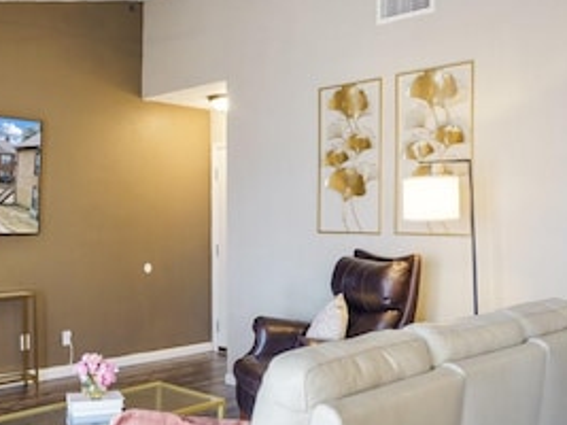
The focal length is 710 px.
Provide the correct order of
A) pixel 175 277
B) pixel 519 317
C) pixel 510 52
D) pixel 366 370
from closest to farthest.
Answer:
pixel 366 370 → pixel 519 317 → pixel 510 52 → pixel 175 277

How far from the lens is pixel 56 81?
209 inches

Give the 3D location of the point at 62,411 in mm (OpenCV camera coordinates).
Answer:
(-1019, 915, 3147)

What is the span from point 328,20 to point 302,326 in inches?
78.6

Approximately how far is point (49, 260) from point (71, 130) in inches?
41.0

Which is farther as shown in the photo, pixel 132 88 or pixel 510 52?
pixel 132 88

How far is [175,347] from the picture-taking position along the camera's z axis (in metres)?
6.23

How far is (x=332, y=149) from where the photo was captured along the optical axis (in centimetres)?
471

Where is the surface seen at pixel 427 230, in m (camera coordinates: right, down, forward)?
(0.81, 0.10, 4.30)

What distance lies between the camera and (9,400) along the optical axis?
462 centimetres

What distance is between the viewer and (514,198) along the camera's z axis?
3986mm

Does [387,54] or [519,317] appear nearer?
[519,317]

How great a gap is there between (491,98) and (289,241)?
1632mm

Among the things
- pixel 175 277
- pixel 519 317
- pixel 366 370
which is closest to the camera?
pixel 366 370

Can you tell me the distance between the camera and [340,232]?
4.68 meters

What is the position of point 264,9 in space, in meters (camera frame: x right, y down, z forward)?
(-0.15, -1.45, 5.08)

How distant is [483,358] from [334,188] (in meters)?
2.73

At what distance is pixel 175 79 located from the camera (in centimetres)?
568

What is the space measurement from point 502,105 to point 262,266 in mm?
1986

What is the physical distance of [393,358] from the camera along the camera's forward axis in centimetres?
175

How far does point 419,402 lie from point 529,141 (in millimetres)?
2572

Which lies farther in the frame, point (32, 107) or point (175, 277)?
point (175, 277)

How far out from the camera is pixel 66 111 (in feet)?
17.7
